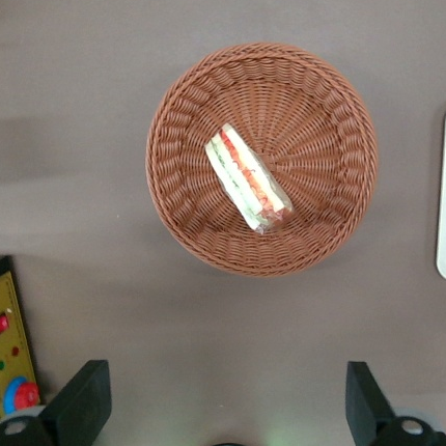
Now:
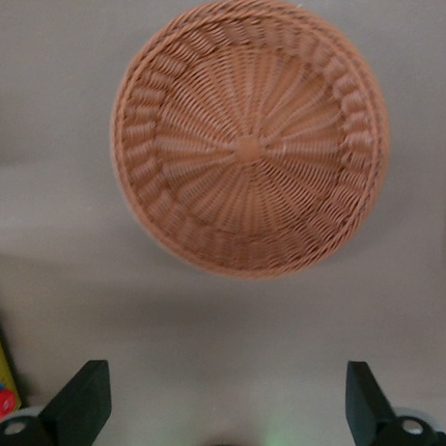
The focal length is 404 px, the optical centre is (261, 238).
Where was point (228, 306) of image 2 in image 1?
[237, 305]
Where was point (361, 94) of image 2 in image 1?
[354, 121]
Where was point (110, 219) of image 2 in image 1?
[136, 225]
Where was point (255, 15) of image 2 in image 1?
[269, 56]
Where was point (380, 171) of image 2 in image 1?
[371, 183]
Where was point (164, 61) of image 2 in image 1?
[193, 91]
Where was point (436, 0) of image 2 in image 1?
[413, 48]
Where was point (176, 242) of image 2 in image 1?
[196, 243]
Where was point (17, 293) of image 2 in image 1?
[45, 293]
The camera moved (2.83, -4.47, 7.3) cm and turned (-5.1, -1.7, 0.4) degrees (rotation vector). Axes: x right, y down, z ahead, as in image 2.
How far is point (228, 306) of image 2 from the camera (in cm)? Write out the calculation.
Same point in image 1: (237, 305)
Lens distortion: small
Without the rotation = (237, 305) rotated by (5.1, 1.7, -0.4) degrees = (250, 269)
Disparity in y = 269 - 306 = -37 px
Pixels from centre = 269 - 238 = 31 px
Depth = (focal length * move down - pixels from centre * move ahead) / disparity = (404 * (-4.47) - 31 * 7.3) / (-37) = (-1805.88 - 226.3) / (-37) = -2032.18 / (-37) = 54.9 cm
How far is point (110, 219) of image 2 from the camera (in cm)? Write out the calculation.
Same point in image 1: (136, 225)
Lens distortion: small
Without the rotation = (136, 225) rotated by (5.1, 1.7, -0.4) degrees = (148, 190)
Disparity in x = 148 - 110 = 38 px
Pixels from centre = 148 - 261 = -113 px
Depth = (focal length * move right - pixels from centre * move ahead) / disparity = (404 * 2.83 - (-113) * 7.3) / 38 = (1143.32 - (-824.9)) / 38 = 1968.22 / 38 = 51.8 cm
